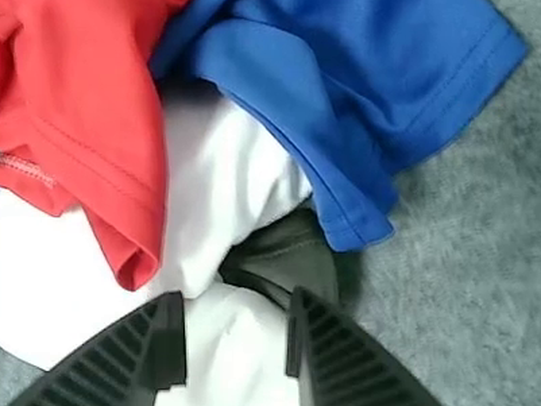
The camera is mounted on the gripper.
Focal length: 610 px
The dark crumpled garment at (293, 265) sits 24.7 cm from the camera.
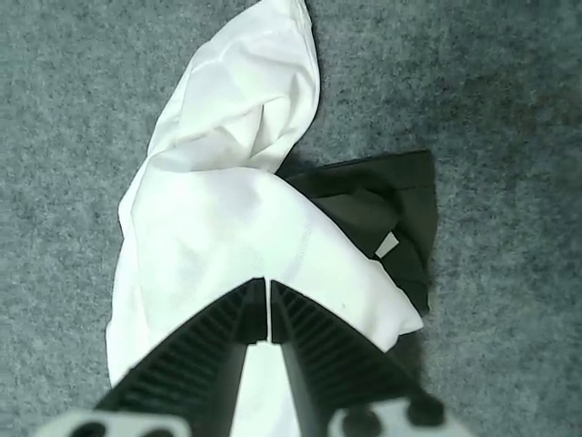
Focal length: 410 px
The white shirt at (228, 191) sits 20.3 cm from the camera.
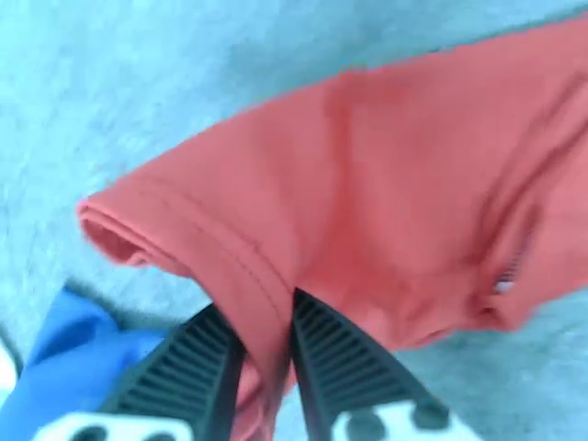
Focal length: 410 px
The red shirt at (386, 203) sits 20.5 cm from the camera.
